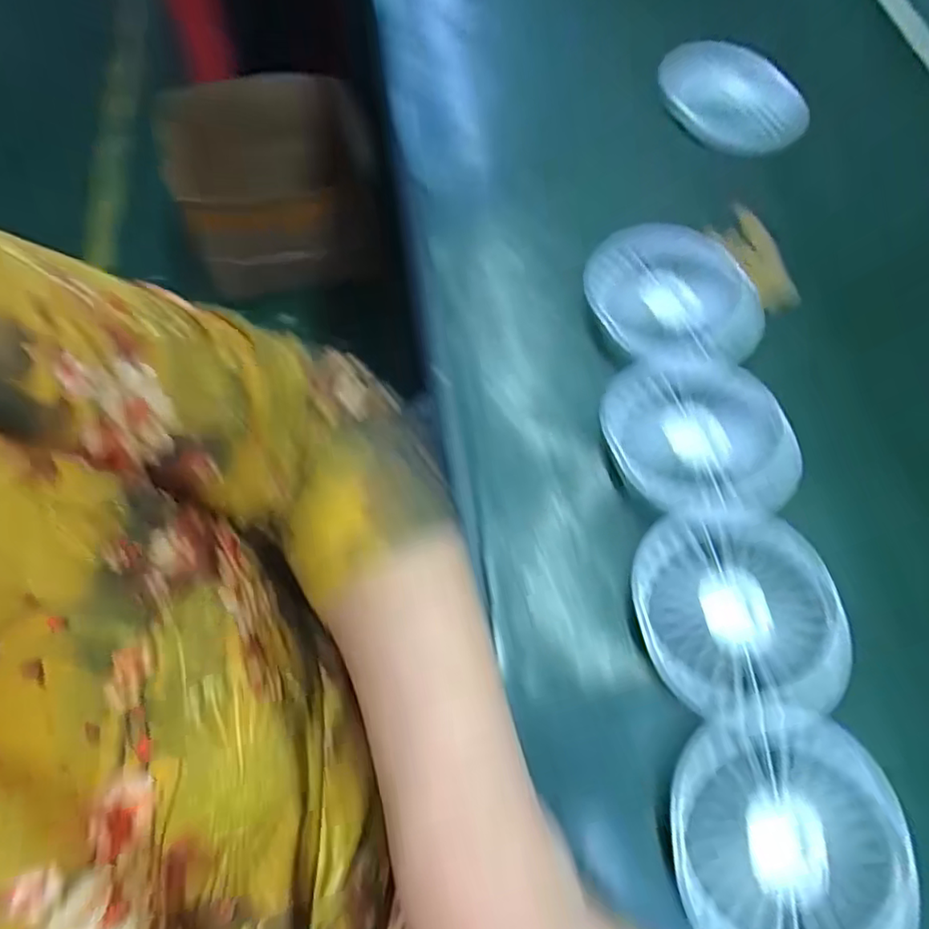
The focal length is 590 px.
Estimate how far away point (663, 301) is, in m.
0.332
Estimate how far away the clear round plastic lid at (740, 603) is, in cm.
26.6
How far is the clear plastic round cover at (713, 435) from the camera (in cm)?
29.8
